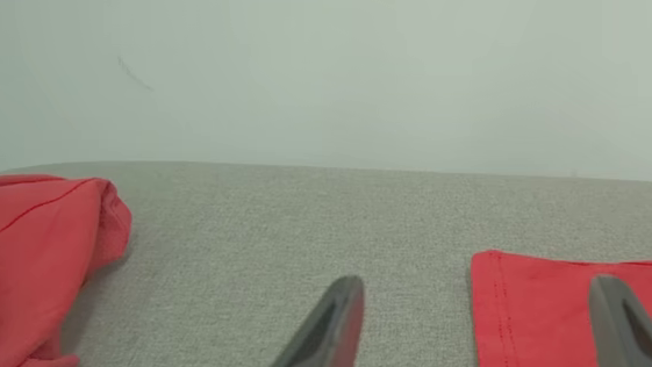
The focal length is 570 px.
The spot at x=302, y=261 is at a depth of 30.7cm.
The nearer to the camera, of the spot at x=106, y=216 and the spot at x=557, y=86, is the spot at x=106, y=216.
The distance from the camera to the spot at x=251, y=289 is 28.8cm.
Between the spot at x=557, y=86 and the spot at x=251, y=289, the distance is 38.8cm.
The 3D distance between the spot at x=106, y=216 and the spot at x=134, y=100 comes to 31.3cm.
